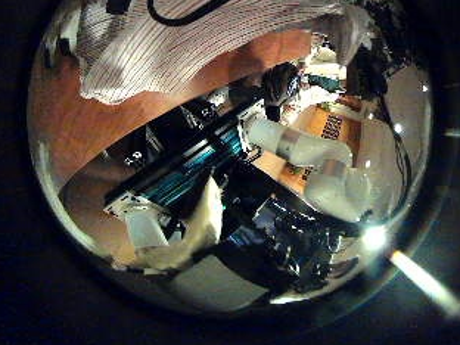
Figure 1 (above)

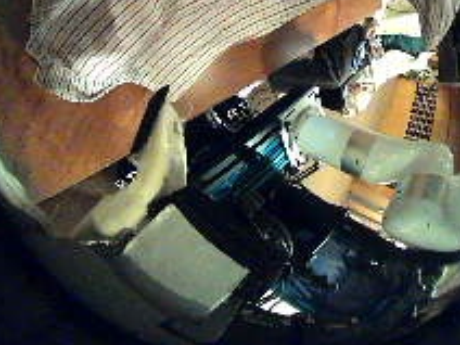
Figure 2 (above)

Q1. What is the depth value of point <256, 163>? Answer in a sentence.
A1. From the look of it, point <256, 163> is 13.6 inches from the camera.

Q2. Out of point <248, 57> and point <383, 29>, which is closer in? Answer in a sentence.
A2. Weighing point <248, 57> against point <383, 29> for camera distance, the nearer is point <248, 57>.

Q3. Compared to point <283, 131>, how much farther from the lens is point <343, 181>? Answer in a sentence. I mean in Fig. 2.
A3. How much farther point <343, 181> is than point <283, 131> from the camera: 120.8 inches.

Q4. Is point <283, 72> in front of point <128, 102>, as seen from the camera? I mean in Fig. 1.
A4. no

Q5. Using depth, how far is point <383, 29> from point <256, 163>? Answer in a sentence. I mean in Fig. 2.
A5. The Euclidean distance from point <383, 29> to point <256, 163> measures 37.4 inches.

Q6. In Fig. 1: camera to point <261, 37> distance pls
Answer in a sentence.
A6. The distance from the camera to point <261, 37> comes out to 4.4 inches.

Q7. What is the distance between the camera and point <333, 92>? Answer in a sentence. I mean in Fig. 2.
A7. The range from the camera to point <333, 92> is 26.9 inches.

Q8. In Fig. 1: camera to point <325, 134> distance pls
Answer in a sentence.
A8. Point <325, 134> has a depth from the camera of 158.3 inches.

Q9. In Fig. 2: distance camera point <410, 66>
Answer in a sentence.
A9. The z-distance from the camera to point <410, 66> is 18.3 inches.

